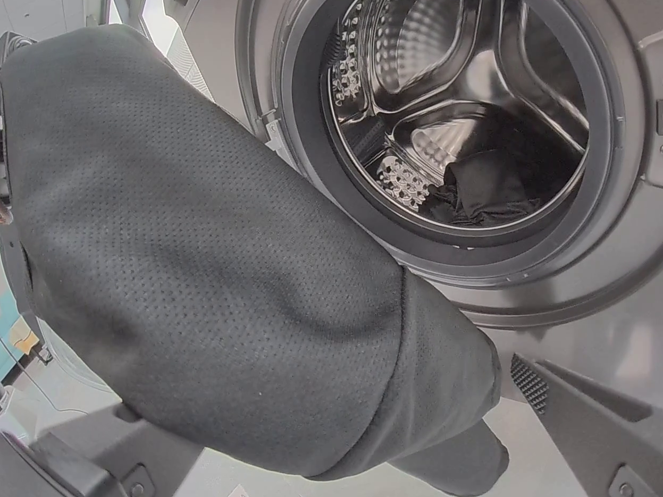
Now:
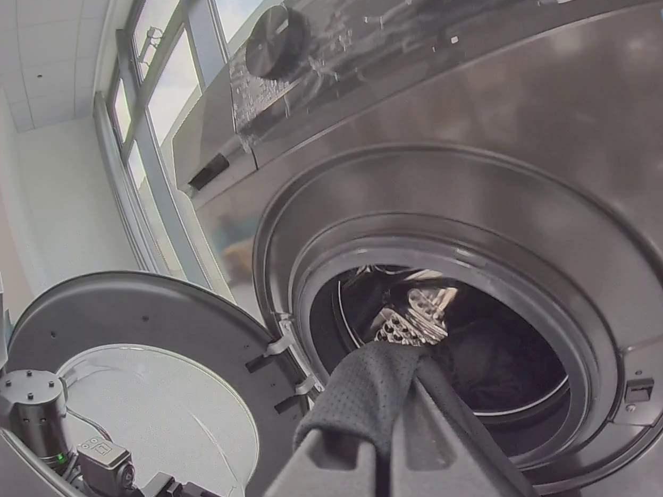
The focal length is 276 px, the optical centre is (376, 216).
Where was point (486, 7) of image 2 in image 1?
out of view
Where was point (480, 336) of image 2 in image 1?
[484, 161]
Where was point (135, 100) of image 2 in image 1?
[128, 12]
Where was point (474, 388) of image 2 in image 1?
[479, 211]
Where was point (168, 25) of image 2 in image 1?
out of view
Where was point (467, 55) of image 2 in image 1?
out of view
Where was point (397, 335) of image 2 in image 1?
[400, 178]
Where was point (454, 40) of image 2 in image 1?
out of view
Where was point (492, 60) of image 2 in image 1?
out of view
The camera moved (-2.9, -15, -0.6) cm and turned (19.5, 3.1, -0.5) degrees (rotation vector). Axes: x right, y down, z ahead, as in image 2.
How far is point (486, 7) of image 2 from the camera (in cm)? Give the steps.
Same point in image 1: out of view, so can't triangulate
Estimated depth ≈ 11.4 cm
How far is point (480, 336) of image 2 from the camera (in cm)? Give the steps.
Same point in image 1: (484, 161)
Lens distortion: too large to triangulate
Estimated depth ≈ 43.9 cm
